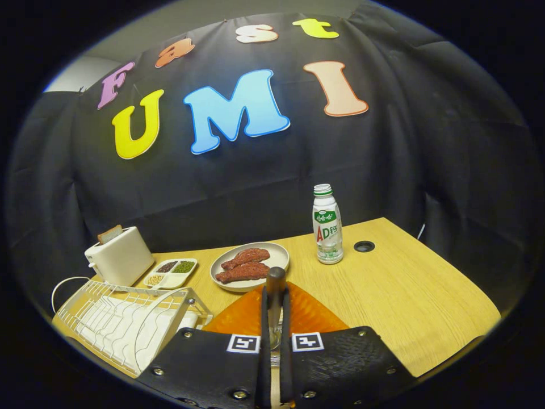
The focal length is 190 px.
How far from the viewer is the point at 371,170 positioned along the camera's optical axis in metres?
0.535

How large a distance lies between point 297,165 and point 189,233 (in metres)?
0.450

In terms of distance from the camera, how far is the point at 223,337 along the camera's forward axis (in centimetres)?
6.1

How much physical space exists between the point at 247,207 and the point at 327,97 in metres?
0.489

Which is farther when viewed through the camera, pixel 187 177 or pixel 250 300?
pixel 187 177

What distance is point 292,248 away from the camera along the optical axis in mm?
498

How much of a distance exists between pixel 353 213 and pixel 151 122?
0.824 metres

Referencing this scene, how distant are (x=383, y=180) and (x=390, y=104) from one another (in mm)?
346

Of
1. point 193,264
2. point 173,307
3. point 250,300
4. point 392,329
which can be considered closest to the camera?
point 250,300

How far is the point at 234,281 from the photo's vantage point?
0.377 m

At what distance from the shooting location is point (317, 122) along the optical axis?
1.681ft

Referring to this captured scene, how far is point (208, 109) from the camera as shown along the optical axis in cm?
52.0

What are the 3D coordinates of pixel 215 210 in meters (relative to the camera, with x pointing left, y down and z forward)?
(0.185, 0.021, 0.583)

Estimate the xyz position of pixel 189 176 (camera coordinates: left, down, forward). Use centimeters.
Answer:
(27.3, -10.8, 56.4)

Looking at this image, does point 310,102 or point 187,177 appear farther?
point 187,177

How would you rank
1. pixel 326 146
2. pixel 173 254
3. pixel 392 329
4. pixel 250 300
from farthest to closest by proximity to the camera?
pixel 173 254 > pixel 326 146 > pixel 392 329 > pixel 250 300

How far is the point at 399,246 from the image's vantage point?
0.362 meters

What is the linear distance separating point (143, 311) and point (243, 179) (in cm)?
50.3

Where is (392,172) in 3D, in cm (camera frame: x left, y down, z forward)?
(-40.9, -13.1, 53.4)

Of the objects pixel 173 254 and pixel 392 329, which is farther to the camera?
pixel 173 254

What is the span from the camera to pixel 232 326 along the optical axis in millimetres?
75

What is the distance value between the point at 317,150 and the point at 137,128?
68.8 cm

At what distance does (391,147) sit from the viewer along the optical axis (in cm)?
51.6
